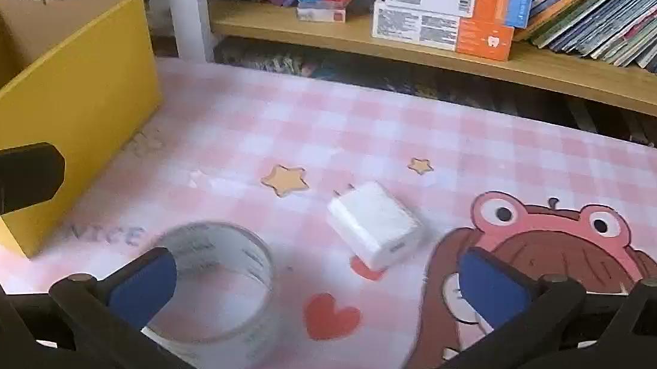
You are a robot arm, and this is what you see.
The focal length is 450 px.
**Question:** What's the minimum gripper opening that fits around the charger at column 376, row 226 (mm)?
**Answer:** roughly 62 millimeters

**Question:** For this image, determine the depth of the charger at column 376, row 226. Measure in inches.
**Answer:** roughly 10.9 inches

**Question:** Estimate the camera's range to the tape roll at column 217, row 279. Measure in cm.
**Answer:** roughly 27.4 centimeters

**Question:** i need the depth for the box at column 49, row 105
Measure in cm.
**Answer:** roughly 28.0 centimeters

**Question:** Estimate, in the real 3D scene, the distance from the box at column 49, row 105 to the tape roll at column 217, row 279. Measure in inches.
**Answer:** roughly 6.7 inches

